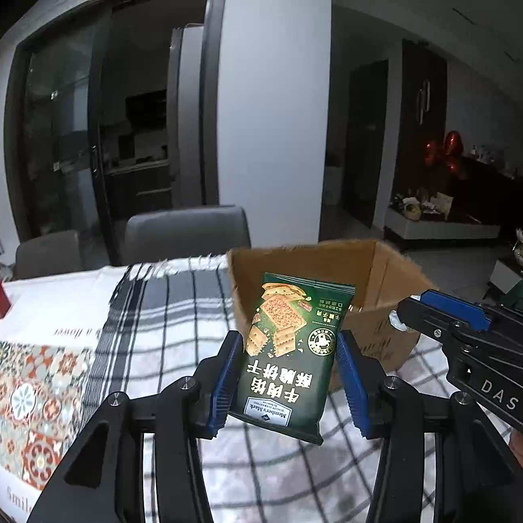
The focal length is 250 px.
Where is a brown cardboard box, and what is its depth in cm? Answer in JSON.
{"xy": [384, 276], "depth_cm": 37.3}
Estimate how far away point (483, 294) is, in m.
1.767
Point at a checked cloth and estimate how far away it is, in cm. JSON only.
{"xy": [169, 313], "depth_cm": 43.4}
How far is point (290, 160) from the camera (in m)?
1.273
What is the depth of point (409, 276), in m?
0.313
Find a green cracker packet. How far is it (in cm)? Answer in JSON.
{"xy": [281, 391], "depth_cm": 10.4}
